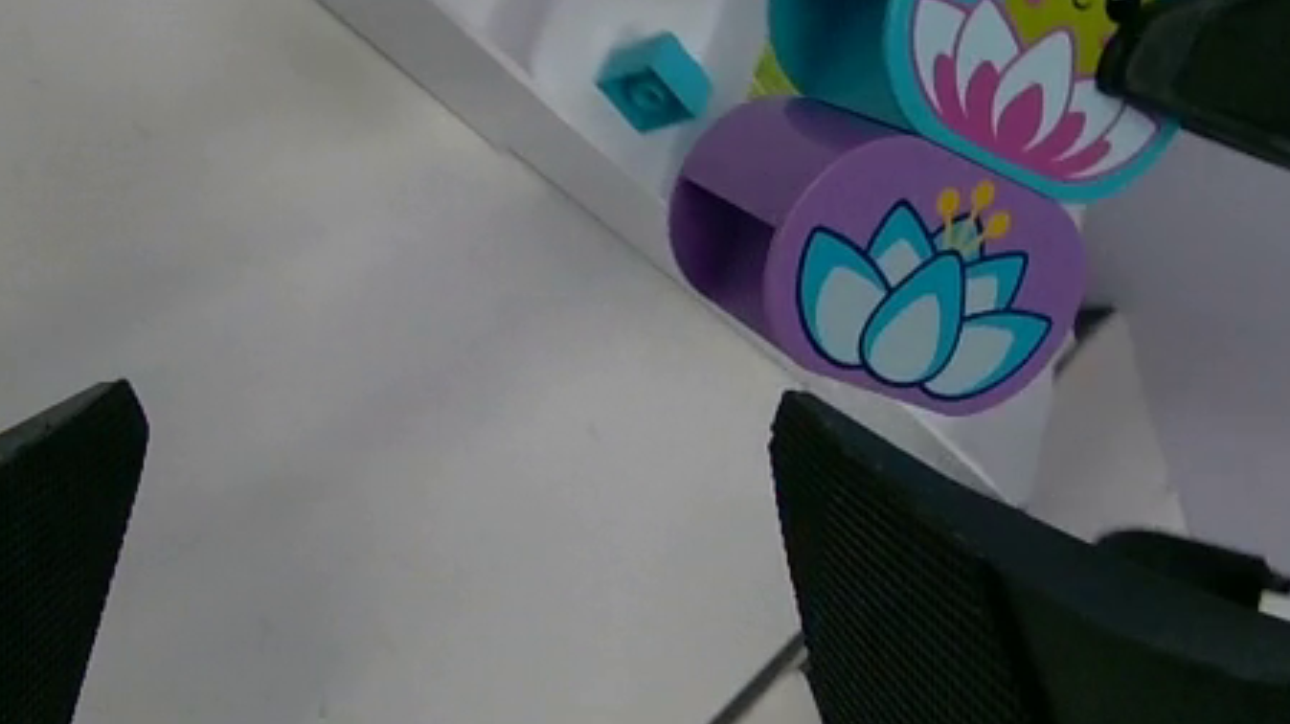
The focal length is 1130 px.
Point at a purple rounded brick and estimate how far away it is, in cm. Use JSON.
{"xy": [874, 251], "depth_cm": 16.3}
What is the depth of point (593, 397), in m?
0.438
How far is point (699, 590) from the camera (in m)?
0.464
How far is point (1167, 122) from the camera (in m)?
0.175
